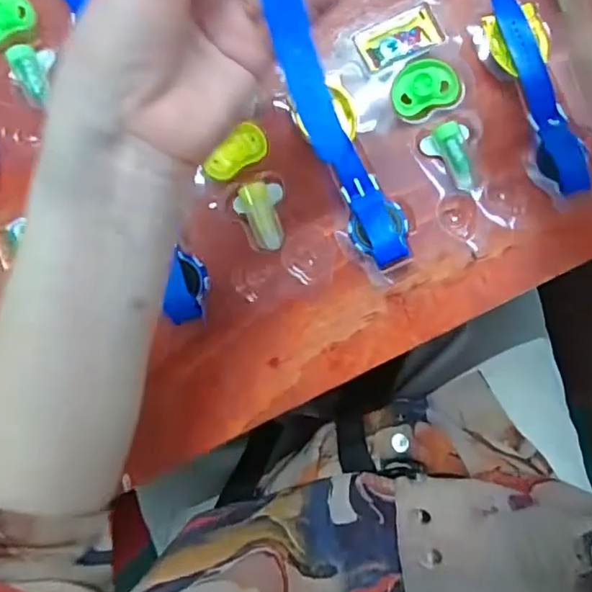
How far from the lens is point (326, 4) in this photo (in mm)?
222

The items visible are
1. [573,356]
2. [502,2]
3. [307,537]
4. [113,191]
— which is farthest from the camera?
[573,356]

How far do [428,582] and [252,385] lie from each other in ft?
0.55

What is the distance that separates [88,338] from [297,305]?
17.3 cm

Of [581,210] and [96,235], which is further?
[581,210]

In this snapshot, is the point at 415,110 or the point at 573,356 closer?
the point at 415,110

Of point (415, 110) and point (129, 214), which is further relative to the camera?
point (415, 110)

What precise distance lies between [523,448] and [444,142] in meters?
0.28

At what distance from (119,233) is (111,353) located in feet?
0.18

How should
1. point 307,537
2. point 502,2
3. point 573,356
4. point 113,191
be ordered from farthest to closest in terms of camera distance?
1. point 573,356
2. point 502,2
3. point 307,537
4. point 113,191

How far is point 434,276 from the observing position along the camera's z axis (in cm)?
37.0

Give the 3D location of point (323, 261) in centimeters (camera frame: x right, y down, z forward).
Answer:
(2.0, -2.7, 38.2)

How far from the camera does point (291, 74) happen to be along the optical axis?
0.22 metres

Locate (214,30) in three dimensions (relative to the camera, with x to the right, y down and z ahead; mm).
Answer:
(-37, -121, 236)

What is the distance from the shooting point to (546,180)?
34.2 centimetres

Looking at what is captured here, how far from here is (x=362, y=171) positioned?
351 mm

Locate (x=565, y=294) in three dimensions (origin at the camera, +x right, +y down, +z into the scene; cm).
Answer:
(37.5, -0.4, 72.9)

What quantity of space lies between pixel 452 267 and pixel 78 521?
0.851 feet

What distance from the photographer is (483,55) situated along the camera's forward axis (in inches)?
13.52

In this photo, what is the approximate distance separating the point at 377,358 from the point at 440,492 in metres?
0.09

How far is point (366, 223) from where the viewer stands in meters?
0.35

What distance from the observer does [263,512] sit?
305 mm

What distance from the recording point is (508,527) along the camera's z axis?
0.29 metres
